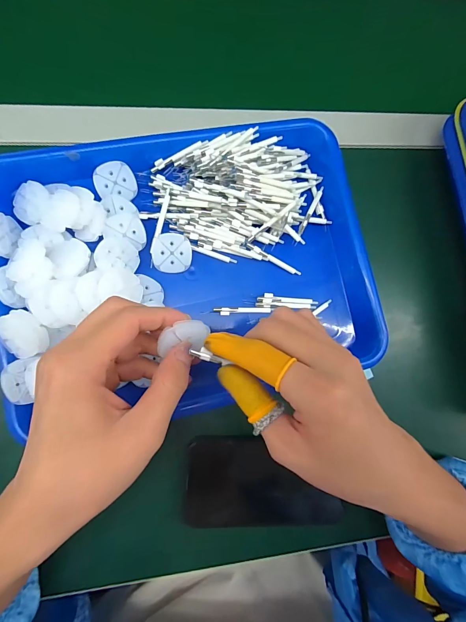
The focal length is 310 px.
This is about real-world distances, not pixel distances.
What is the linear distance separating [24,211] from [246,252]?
0.197 metres

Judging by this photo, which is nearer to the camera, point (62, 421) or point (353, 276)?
point (62, 421)

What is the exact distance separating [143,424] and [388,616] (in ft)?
0.914

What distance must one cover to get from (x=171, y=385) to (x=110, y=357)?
0.039 m

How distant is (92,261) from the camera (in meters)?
0.250

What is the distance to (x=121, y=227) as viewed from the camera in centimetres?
27.0

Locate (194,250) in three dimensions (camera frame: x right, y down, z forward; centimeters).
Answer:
(-3.6, -5.7, 29.1)

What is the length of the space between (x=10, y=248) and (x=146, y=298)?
0.115 metres

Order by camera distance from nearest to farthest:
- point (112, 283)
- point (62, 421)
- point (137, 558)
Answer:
1. point (62, 421)
2. point (112, 283)
3. point (137, 558)

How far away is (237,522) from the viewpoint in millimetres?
418

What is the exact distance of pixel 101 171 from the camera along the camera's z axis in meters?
0.274

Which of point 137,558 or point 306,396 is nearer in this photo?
point 306,396

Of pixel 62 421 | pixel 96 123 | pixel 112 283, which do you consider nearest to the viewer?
pixel 62 421

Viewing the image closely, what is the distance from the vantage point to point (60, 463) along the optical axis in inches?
6.33

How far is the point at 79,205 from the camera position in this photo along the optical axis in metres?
0.253

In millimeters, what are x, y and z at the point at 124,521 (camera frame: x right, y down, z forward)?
(-98, 190, 279)

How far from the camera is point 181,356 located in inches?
7.74

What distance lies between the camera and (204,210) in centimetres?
29.2

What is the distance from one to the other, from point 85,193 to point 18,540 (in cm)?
23.8

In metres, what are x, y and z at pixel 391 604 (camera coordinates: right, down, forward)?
(0.139, 0.258, 0.273)

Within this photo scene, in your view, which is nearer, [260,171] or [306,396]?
[306,396]

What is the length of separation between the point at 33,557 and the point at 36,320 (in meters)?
0.145

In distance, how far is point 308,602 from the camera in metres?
0.315
